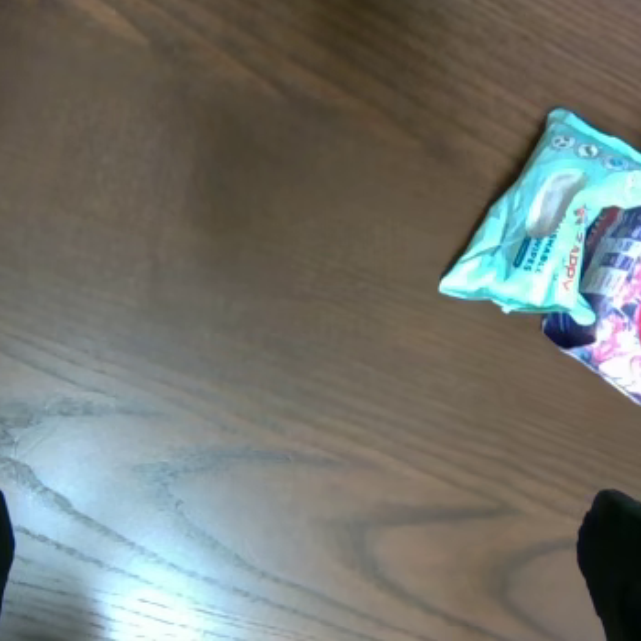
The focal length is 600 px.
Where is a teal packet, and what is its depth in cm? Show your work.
Location: (586, 174)
Opposite edges: (516, 310), (625, 143)
Size in pixels = sqrt((625 - 516)^2 + (310 - 143)^2) = 199 px
Actual size: about 10.8 cm
Depth = focal length * actual size / size in pixels = 600 * 10.8 / 199 = 32.6 cm
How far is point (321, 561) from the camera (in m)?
0.338
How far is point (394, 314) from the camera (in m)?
0.340
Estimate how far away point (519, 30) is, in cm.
34.8
